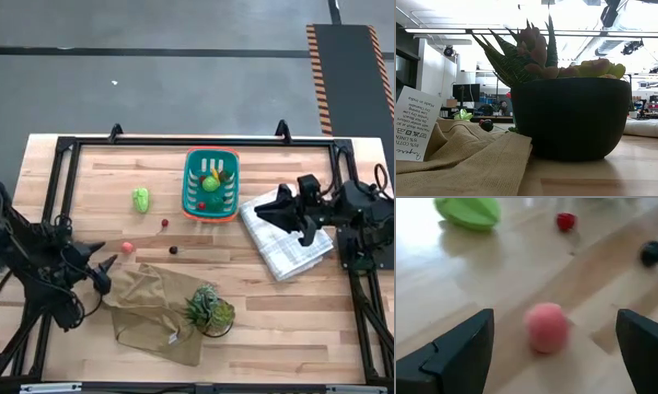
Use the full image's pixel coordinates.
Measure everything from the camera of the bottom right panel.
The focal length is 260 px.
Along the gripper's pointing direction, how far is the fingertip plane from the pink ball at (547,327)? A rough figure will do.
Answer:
approximately 0.05 meters
